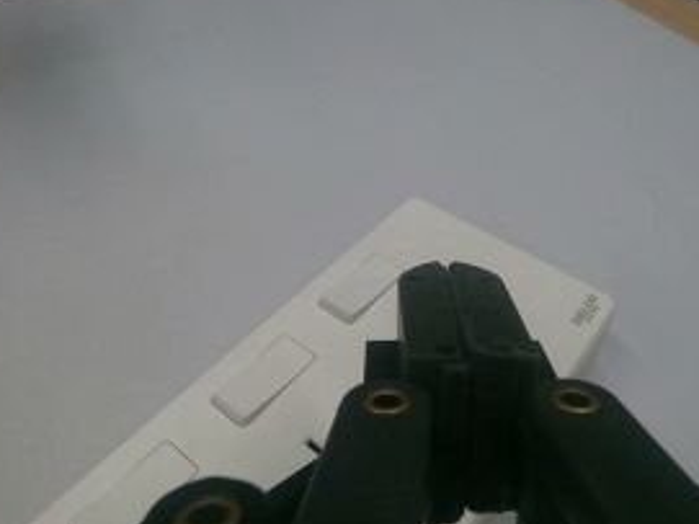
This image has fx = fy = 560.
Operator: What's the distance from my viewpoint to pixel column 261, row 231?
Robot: It's roughly 241 mm from the lens.
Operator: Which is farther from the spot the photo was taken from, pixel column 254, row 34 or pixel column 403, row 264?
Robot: Pixel column 254, row 34.
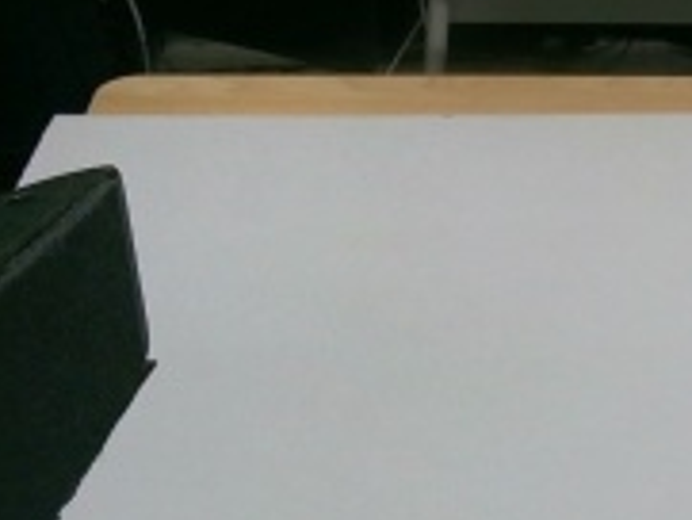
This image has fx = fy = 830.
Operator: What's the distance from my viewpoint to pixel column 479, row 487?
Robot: It's roughly 244 mm from the lens.
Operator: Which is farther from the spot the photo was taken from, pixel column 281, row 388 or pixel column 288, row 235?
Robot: Pixel column 288, row 235.
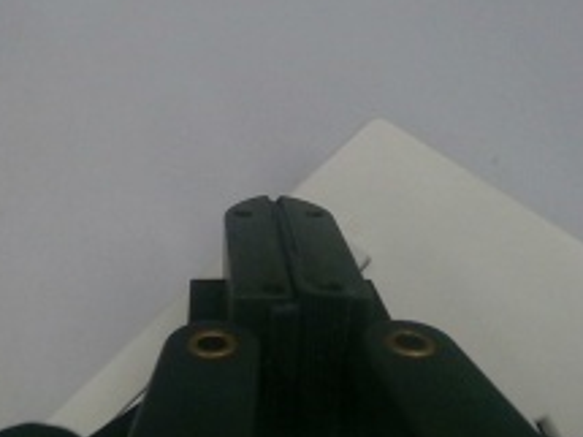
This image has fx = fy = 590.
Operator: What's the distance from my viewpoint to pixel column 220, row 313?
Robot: It's roughly 86 mm from the lens.
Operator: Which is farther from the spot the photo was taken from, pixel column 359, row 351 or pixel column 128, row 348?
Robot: Pixel column 128, row 348.
